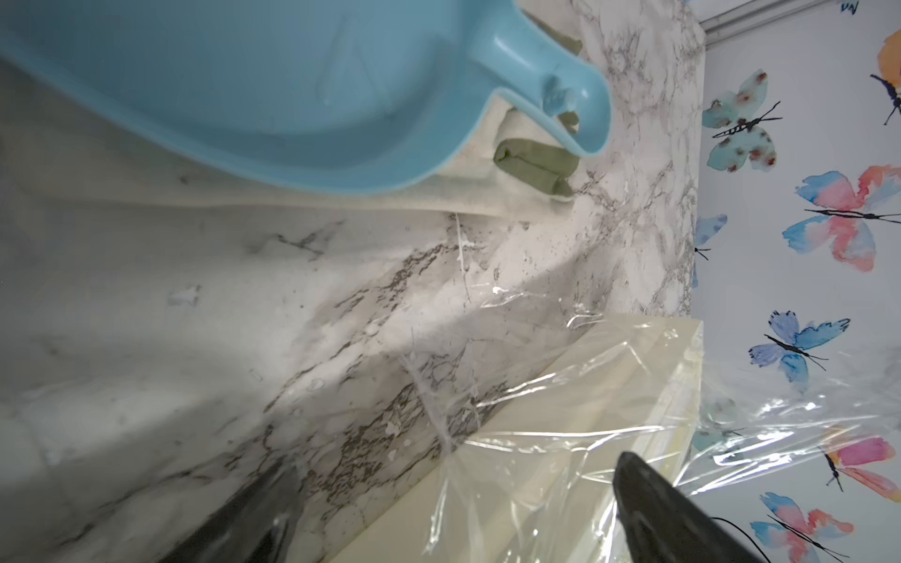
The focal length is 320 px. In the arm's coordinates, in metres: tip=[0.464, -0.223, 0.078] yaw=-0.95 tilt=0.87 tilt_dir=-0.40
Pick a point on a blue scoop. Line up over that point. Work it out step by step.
Blue scoop: at (336, 96)
Spot straight below the gripper: (361, 407)
Gap right in the image ≈ -0.016 m
Gap up in the image ≈ 0.111 m
Image right, in the arm's axes = (cos(yaw), sin(yaw)) = (cos(-0.95), sin(-0.95)) = (0.582, -0.813)
Image up, in the arm's axes = (-sin(yaw), cos(yaw)) = (0.813, 0.582)
Move = gap right × image right + gap up × image up = -0.016 × (0.582, -0.813) + 0.111 × (0.813, 0.582) = (0.081, 0.078) m
New position = tip + move = (0.464, -0.223) + (0.081, 0.078) = (0.545, -0.145) m
Distance to move = √(0.081² + 0.078²) = 0.112 m
Already lined up (within 0.02 m)? 0.112 ≥ 0.02, so no
